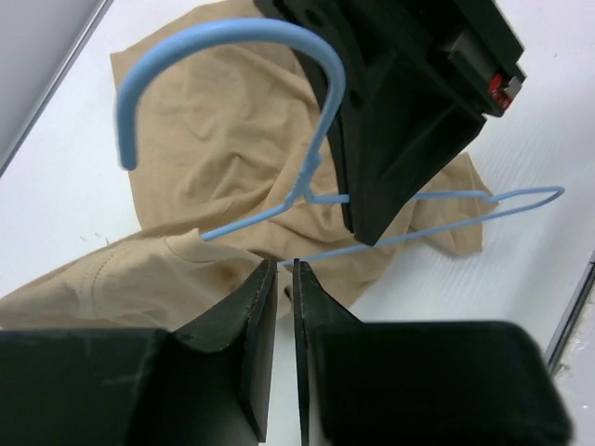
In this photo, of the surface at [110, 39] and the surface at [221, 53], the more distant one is the surface at [110, 39].
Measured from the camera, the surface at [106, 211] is 47 cm away.
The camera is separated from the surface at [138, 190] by 46 cm.
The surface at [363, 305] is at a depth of 38 cm.
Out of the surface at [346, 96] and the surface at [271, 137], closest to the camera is the surface at [346, 96].
